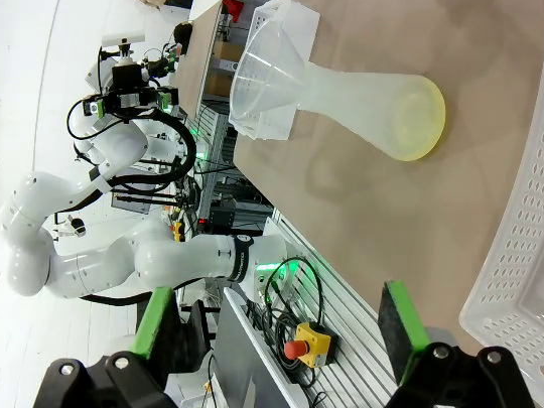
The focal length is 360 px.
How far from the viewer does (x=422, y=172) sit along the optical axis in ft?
1.327

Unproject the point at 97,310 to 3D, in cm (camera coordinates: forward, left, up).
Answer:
(330.3, 175.9, -108.8)

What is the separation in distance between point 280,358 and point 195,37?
176.6 centimetres

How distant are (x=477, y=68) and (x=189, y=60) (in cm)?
191.6

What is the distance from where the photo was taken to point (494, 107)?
1.031 ft

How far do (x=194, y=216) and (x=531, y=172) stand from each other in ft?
6.412

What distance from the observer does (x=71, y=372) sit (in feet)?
0.287

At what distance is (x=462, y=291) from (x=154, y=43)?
466.4cm

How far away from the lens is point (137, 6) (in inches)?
153.33

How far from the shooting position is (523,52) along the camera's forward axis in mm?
278

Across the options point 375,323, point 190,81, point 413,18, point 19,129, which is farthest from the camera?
point 19,129

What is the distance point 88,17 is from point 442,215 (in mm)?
4778

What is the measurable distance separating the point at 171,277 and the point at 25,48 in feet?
14.821

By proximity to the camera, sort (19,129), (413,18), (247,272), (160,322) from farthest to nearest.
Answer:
1. (19,129)
2. (247,272)
3. (413,18)
4. (160,322)

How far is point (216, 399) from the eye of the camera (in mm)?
1197

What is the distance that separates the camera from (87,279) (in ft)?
2.593

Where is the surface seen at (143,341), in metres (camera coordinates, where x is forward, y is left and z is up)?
(0.105, 0.040, -0.043)

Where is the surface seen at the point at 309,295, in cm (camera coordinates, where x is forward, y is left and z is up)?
(85.8, -9.1, -22.0)

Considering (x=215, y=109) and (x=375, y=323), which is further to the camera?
(x=215, y=109)

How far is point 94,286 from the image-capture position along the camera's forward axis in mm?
803

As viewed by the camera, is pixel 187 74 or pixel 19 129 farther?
pixel 19 129

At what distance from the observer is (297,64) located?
1.098ft

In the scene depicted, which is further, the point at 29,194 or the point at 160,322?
the point at 29,194
